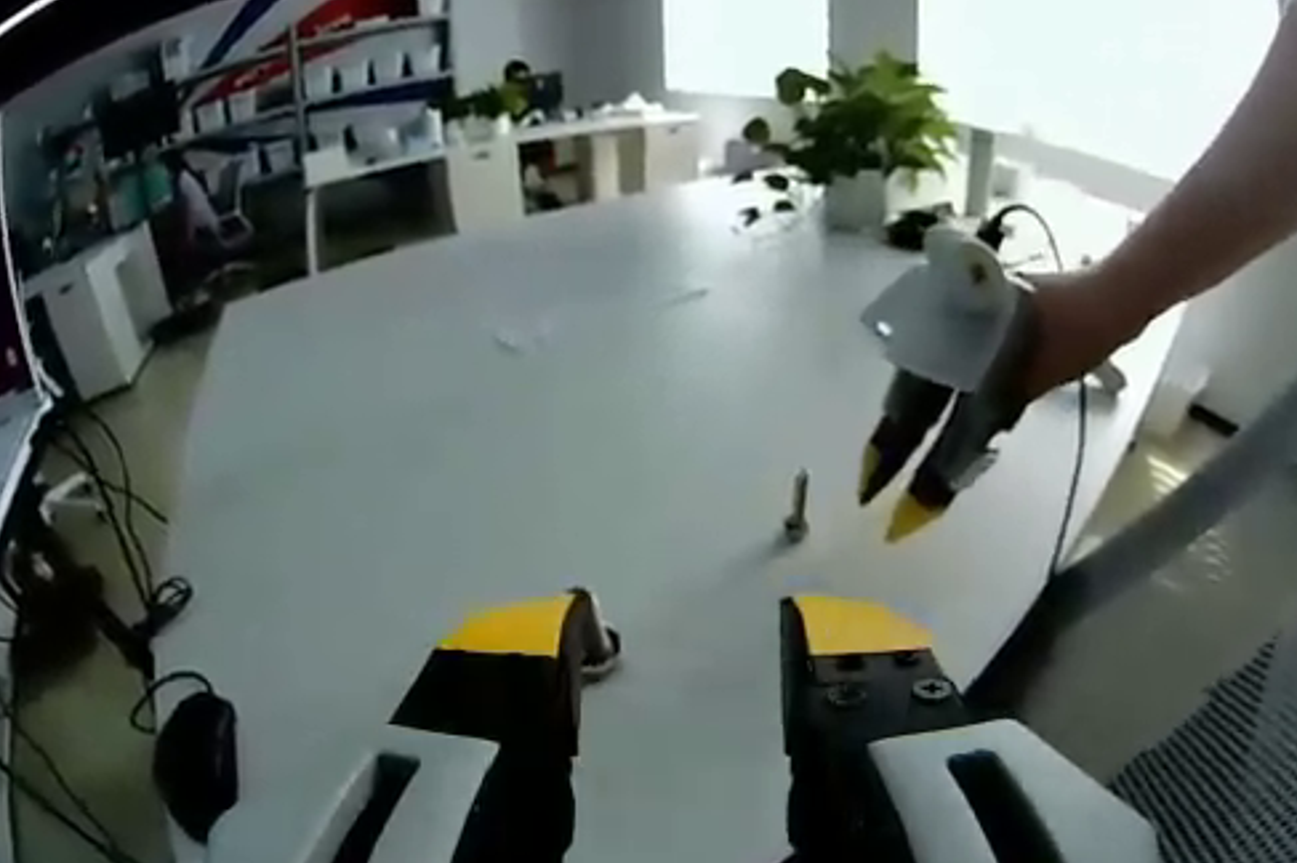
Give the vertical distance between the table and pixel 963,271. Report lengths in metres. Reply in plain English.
Its height is 0.231 metres.
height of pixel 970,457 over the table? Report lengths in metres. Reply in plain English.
Its height is 0.118 metres.
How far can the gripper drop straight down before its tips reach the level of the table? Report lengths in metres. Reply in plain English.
The tips are 0.211 metres up.
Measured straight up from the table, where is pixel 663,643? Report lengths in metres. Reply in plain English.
Its height is 0.000 metres.
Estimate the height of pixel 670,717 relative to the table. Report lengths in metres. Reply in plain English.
It's 0.000 metres up.
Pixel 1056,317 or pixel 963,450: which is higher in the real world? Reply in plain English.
It's pixel 1056,317.
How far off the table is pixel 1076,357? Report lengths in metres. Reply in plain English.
It's 0.183 metres up.
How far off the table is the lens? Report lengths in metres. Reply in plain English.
The camera is at 0.315 metres.
